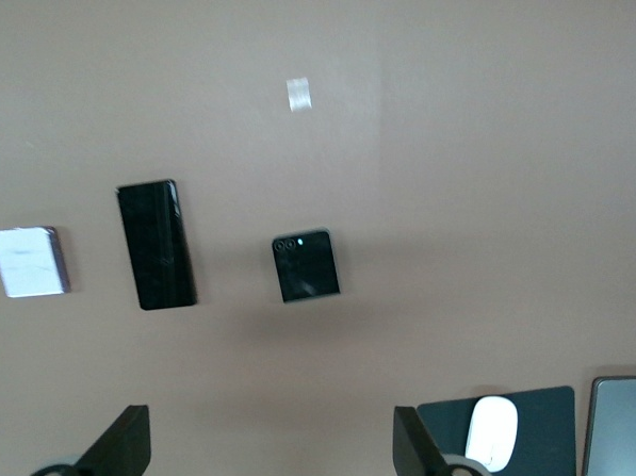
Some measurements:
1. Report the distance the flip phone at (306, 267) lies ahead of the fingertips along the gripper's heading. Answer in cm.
34.6 cm
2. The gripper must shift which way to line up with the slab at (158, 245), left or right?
Left
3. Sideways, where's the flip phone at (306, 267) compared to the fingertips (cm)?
Right 1.9 cm
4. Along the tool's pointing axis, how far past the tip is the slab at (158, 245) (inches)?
13.6 in
